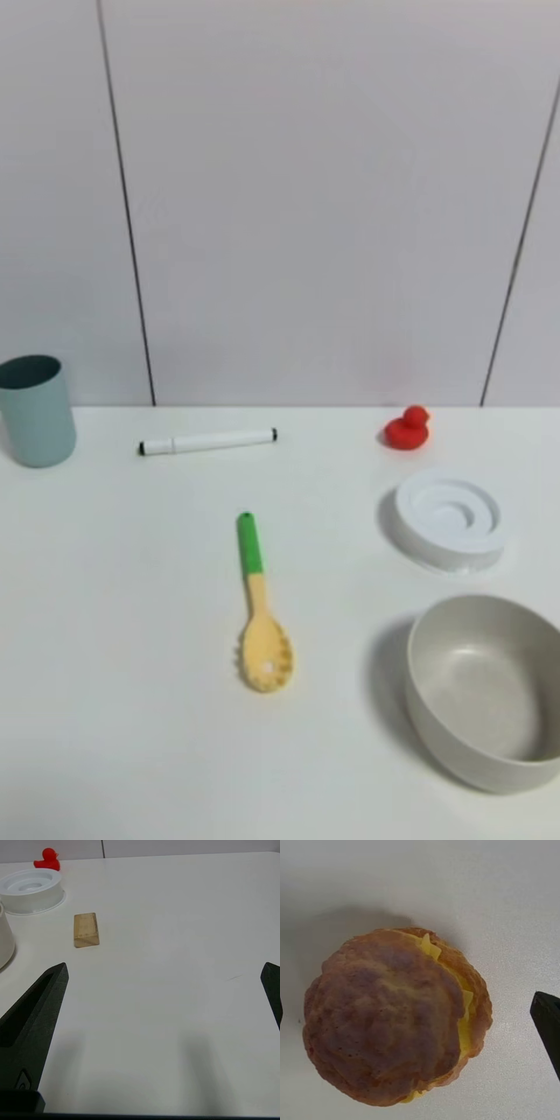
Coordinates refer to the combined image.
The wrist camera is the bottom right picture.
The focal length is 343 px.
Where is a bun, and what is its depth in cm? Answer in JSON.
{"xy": [396, 1016], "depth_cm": 11.3}
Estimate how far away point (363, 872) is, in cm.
15.9
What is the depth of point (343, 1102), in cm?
18.8
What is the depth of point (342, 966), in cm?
12.2
